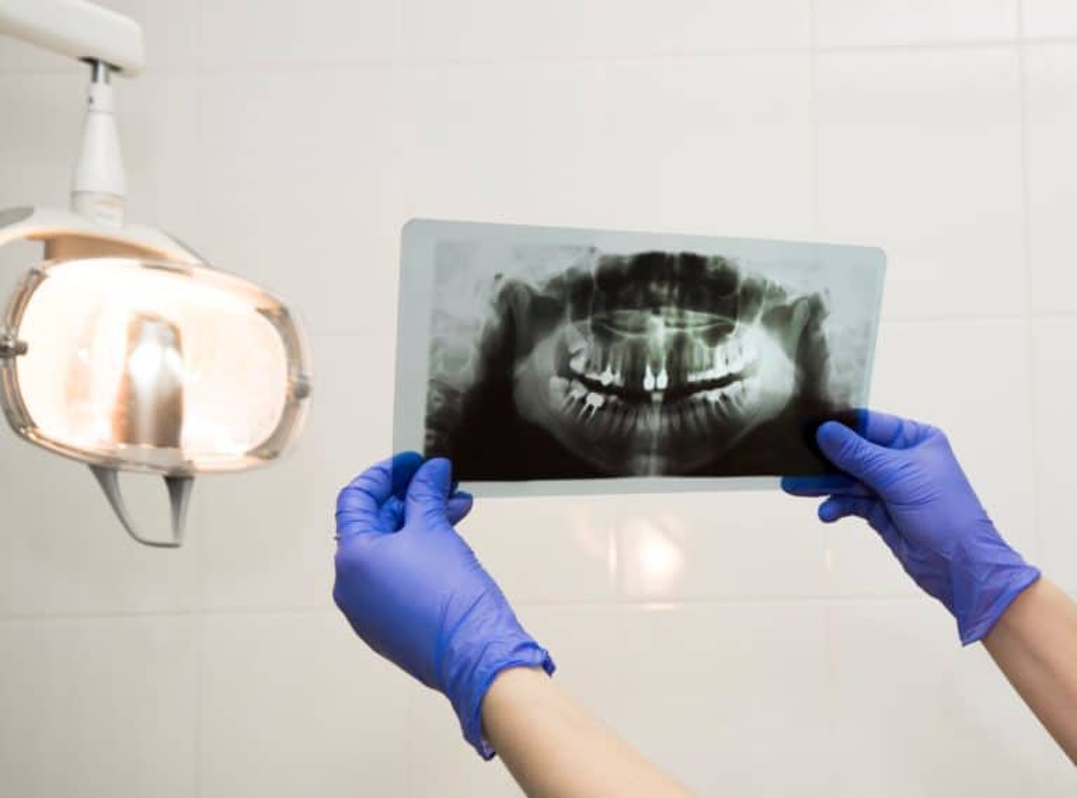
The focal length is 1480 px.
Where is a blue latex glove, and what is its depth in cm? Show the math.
Pixel: (425, 586)
Opposite edges: (366, 471), (492, 755)
Apparent size = sqrt((492 - 366)^2 + (755 - 471)^2) = 311 px
Physical size ≈ 17.3 cm
Depth = focal length * physical size / apparent size = 1480 * 17.3 / 311 = 82.3 cm
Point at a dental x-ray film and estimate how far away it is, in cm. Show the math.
Pixel: (626, 355)
Opposite edges: (398, 355), (870, 355)
Apparent size = 870 - 398 = 472 px
Physical size ≈ 28.6 cm
Depth = focal length * physical size / apparent size = 1480 * 28.6 / 472 = 89.7 cm
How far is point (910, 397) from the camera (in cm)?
103.5
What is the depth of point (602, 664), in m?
1.02
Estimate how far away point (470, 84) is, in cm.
105.8
